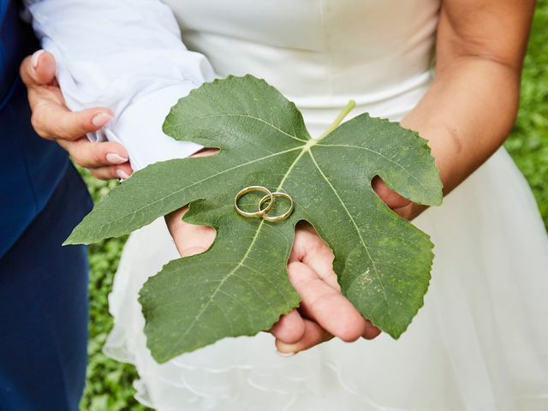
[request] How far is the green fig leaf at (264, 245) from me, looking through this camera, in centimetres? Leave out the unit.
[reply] 51.7
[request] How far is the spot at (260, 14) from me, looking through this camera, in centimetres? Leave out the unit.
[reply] 67.0
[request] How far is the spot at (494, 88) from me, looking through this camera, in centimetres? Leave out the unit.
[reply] 66.3
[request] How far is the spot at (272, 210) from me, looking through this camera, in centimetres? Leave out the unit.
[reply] 53.8
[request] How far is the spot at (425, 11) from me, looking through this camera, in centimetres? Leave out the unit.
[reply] 69.3
